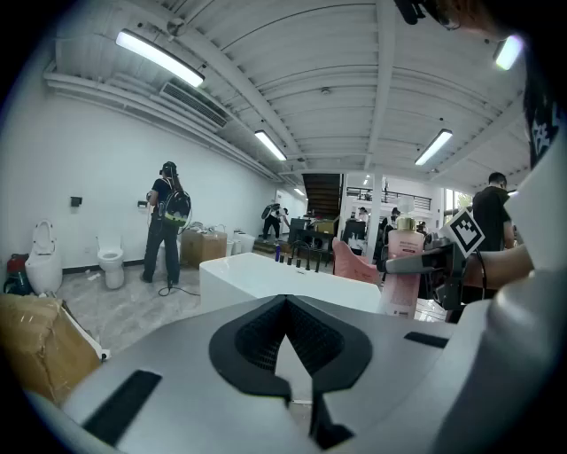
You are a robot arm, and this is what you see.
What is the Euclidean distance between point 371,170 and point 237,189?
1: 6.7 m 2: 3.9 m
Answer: 2
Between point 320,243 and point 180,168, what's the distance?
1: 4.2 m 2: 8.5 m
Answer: 1
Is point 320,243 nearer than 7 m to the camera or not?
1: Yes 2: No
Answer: 1
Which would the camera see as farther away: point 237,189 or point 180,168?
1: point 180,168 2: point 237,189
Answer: 2
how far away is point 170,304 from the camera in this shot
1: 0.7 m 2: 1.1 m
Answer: 2
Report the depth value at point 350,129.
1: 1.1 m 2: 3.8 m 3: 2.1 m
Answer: 3
